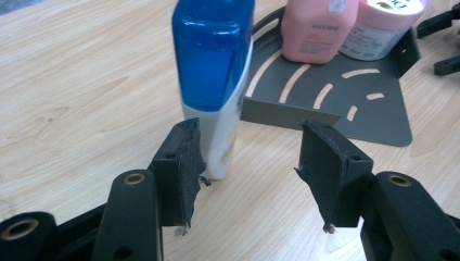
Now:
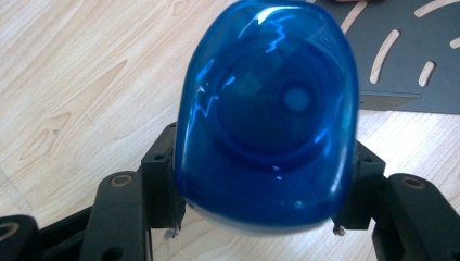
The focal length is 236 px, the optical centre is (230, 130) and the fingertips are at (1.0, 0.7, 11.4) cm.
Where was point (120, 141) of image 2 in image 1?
[106, 134]
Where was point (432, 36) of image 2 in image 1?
[355, 90]
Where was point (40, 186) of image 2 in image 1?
[18, 162]
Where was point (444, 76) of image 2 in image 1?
[364, 116]
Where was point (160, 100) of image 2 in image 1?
[147, 107]
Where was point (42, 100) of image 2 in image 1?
[48, 95]
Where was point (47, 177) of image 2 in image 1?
[28, 155]
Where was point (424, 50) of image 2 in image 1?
[350, 98]
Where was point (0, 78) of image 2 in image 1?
[17, 76]
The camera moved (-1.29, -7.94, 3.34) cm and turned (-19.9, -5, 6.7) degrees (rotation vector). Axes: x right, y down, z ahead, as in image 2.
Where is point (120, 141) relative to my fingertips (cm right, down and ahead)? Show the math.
Same point in image 1: (106, 134)
Lens distortion: small
With the camera's turn undone = (106, 134) rotated by (19.9, 5, -6.7) degrees = (123, 65)
Shift in y = 65 - 141 = -76 px
Pixels from centre = 65 - 130 = -65 px
Depth = (focal length * move down - pixels from centre * move ahead) / shift = (236 * (-7.94) - (-65) * 3.34) / (-76) = (-1873.84 - (-217.1)) / (-76) = -1656.74 / (-76) = 21.8 cm
Right of the camera = (x - centre x) * depth / focal length = (120 - 230) * 21.8 / 236 = -10.2 cm
Down from the camera = (y - centre y) * depth / focal length = (141 - 130) * 21.8 / 236 = 1.0 cm
Offset = (right, down, depth) - fingertips = (-10.2, 1.0, 21.8) - (1.0, 0.7, 11.4) = (-11.2, 0.3, 10.4) cm
Between the fingers? no
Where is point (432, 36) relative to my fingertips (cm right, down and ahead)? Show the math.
Same point in image 1: (355, 90)
Lens distortion: small
With the camera's turn undone = (355, 90) rotated by (19.9, 5, -6.7) degrees = (392, -29)
Shift in y = -29 - 36 = -65 px
Pixels from centre = -29 - 130 = -159 px
Depth = (focal length * move down - pixels from centre * move ahead) / shift = (236 * (-7.94) - (-159) * 3.34) / (-65) = (-1873.84 - (-531.06)) / (-65) = -1342.78 / (-65) = 20.7 cm
Right of the camera ≈ 17.9 cm
Down from the camera ≈ -8.3 cm
Offset = (right, down, depth) - fingertips = (17.9, -8.3, 20.7) - (1.0, 0.7, 11.4) = (16.9, -9.0, 9.3) cm
Between the fingers? no
